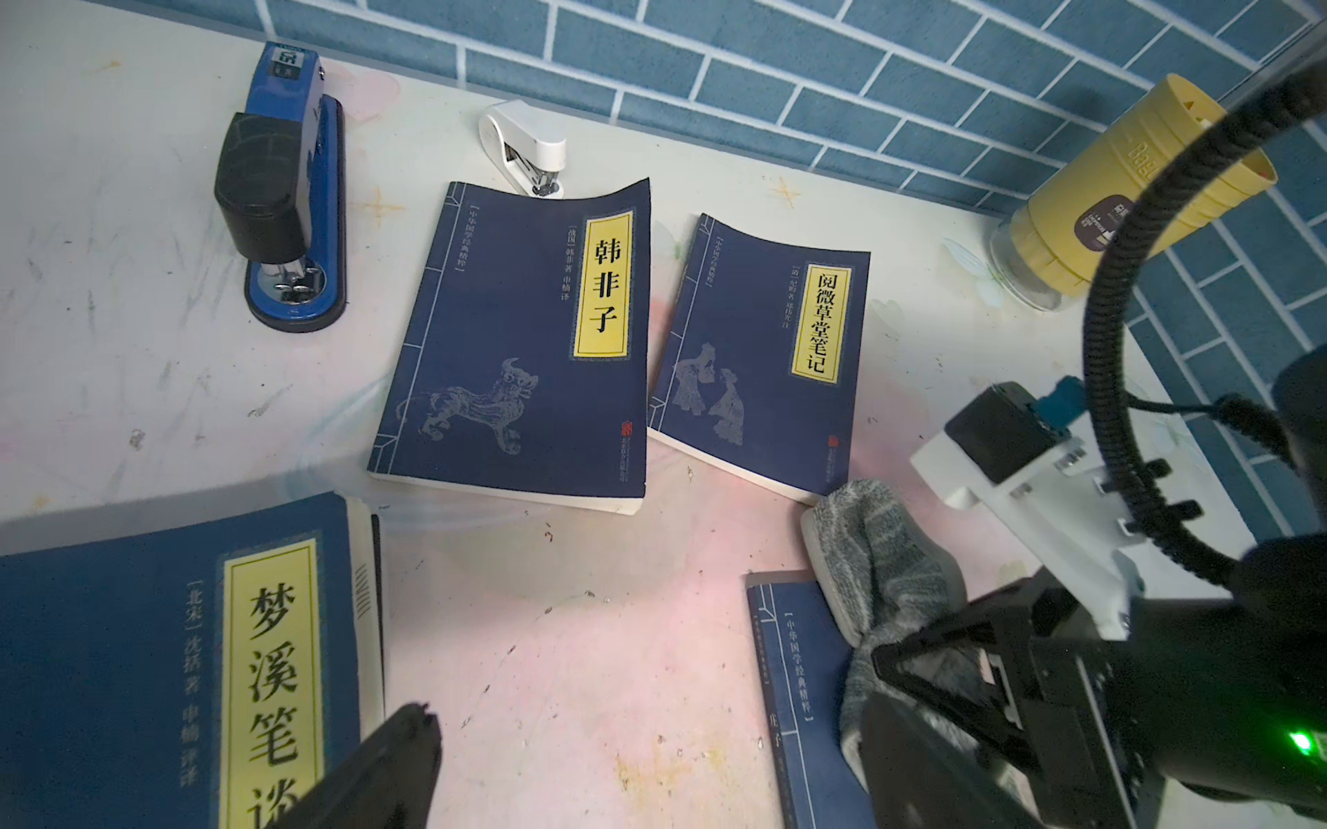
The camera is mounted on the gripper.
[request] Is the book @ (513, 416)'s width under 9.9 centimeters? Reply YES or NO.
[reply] NO
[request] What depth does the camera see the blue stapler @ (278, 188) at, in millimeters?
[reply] 191
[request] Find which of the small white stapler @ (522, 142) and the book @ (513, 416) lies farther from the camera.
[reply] small white stapler
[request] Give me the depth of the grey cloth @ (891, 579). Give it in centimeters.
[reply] 25.1
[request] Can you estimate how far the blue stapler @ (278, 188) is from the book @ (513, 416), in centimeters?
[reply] 12.8
